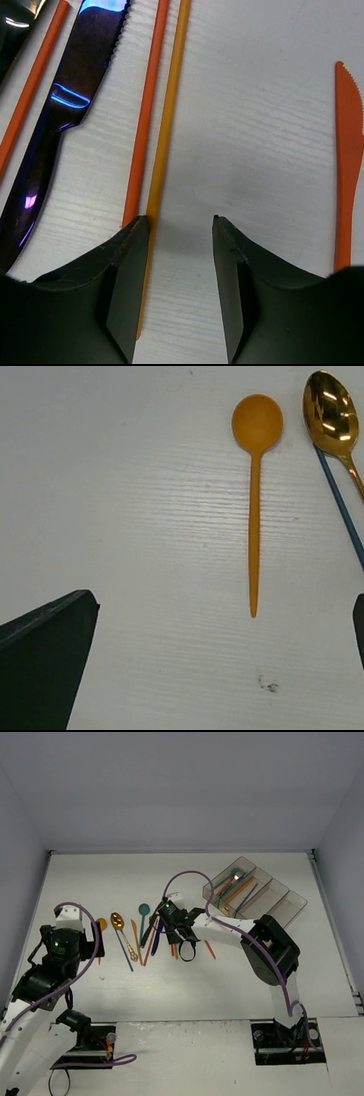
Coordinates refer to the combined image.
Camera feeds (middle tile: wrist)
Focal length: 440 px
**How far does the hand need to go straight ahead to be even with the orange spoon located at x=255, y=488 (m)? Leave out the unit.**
0.181

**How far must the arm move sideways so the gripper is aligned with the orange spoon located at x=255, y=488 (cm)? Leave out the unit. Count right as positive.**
1.6

